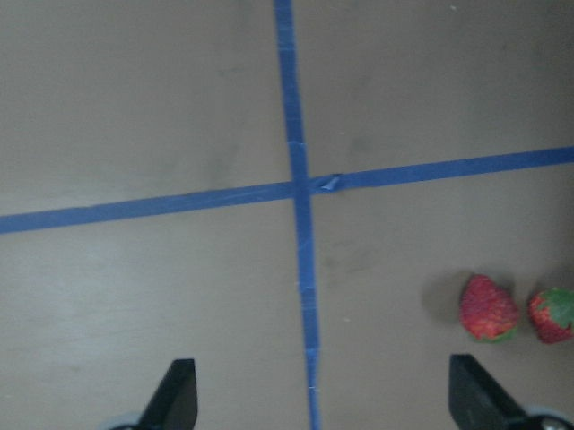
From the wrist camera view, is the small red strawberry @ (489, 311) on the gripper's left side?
no

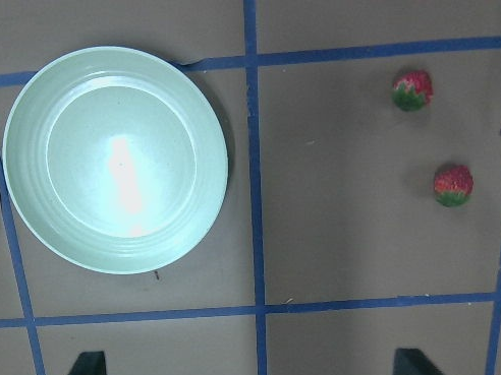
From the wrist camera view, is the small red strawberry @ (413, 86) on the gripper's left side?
no

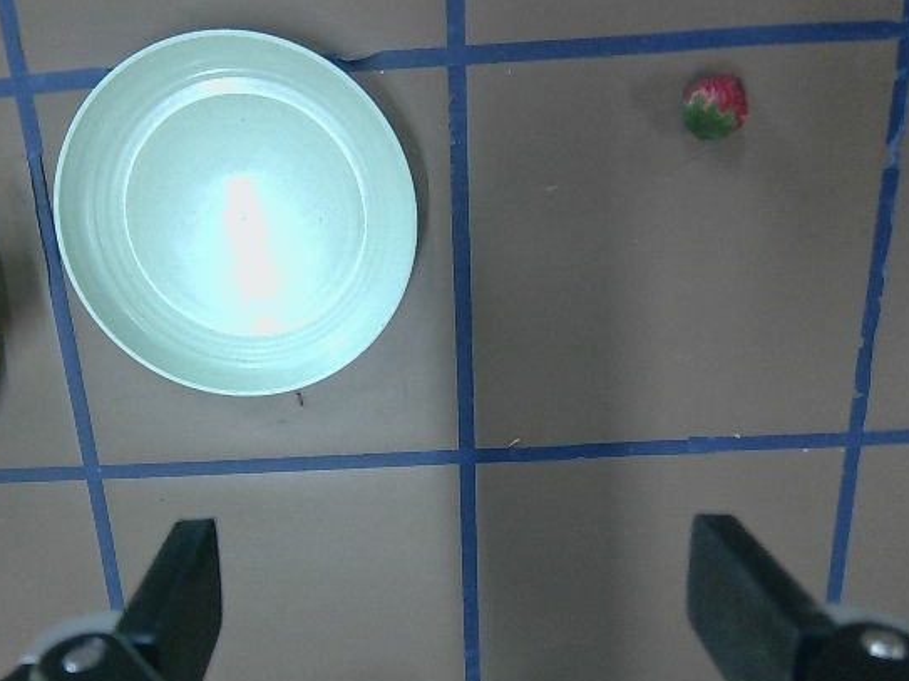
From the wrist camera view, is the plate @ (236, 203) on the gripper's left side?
yes

